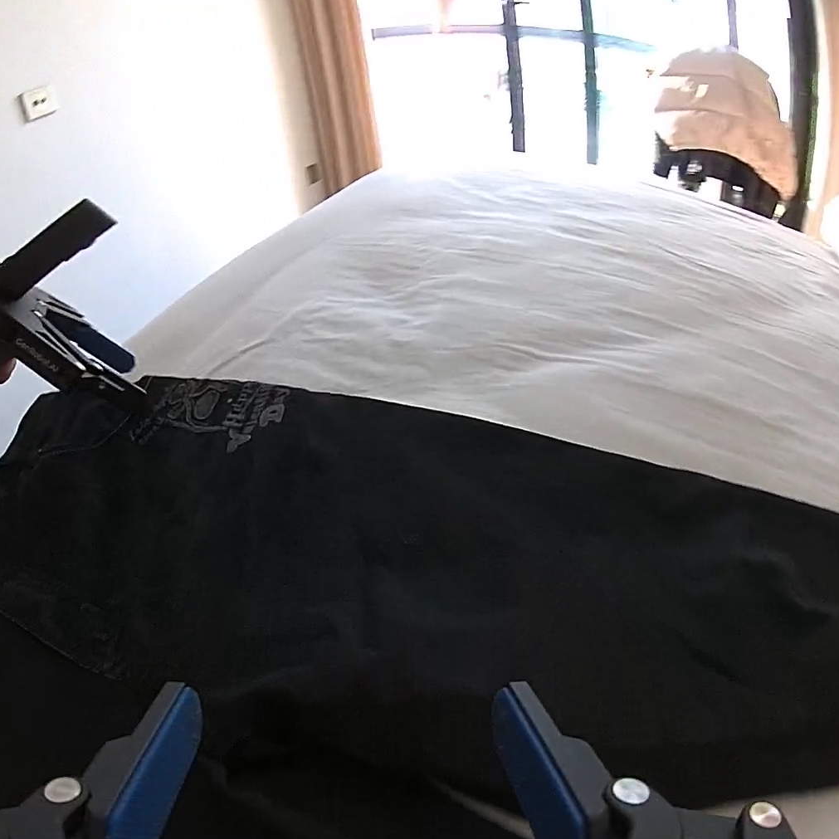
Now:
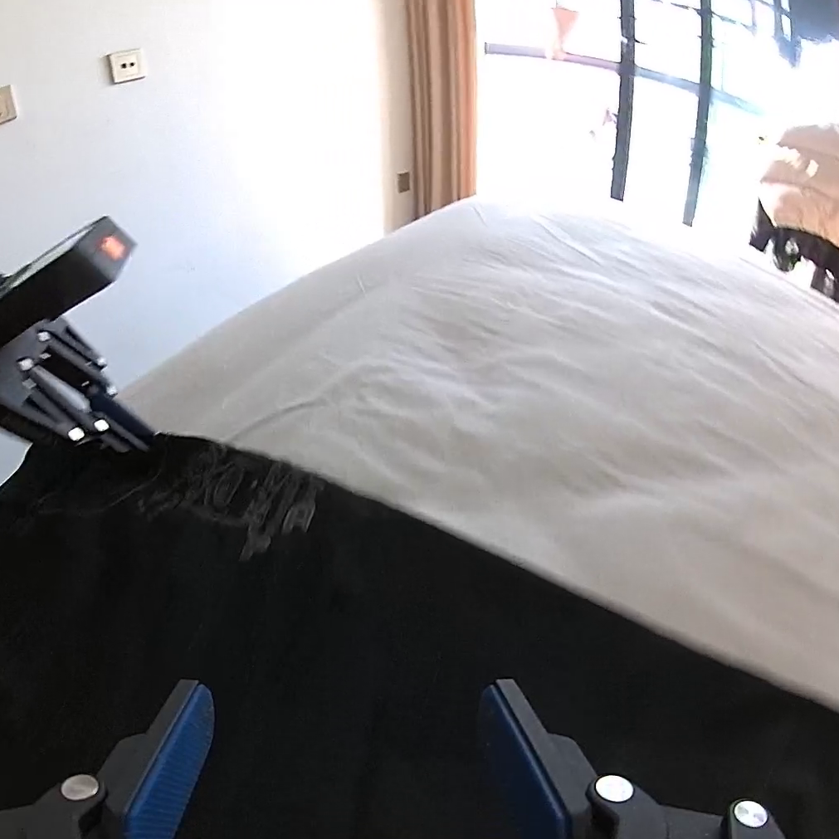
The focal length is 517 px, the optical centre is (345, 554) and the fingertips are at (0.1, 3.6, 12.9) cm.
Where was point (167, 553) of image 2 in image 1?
[162, 463]
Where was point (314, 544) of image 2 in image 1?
[288, 431]
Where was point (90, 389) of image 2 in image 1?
[83, 337]
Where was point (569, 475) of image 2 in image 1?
[495, 358]
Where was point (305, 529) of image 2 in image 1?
[279, 420]
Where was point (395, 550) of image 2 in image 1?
[357, 424]
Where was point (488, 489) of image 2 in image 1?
[427, 377]
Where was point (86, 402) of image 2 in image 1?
[81, 348]
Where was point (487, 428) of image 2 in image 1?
[419, 336]
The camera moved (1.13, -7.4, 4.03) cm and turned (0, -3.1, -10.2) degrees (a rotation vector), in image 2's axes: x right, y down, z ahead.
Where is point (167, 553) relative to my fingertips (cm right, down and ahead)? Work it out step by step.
Same point in image 1: (162, 463)
Lens distortion: too large to triangulate
Depth by eye ≈ 26.4 cm
Right of the camera ≈ -9.5 cm
Down from the camera ≈ 0.0 cm
From the fingertips = (right, down, depth) − fingertips = (-9.5, 0.0, 26.4) − (0.1, 3.6, 12.9) = (-9.6, -3.6, 13.5) cm
Between the fingers? no
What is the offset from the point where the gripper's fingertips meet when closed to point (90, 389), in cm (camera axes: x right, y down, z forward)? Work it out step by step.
Same point in image 1: (83, 337)
Lens distortion: too large to triangulate
Depth by eye ≈ 27.3 cm
Right of the camera ≈ -15.4 cm
Down from the camera ≈ -10.0 cm
From the fingertips = (right, down, depth) − fingertips = (-15.4, -10.0, 27.3) − (0.1, 3.6, 12.9) = (-15.5, -13.6, 14.4) cm
Between the fingers? no
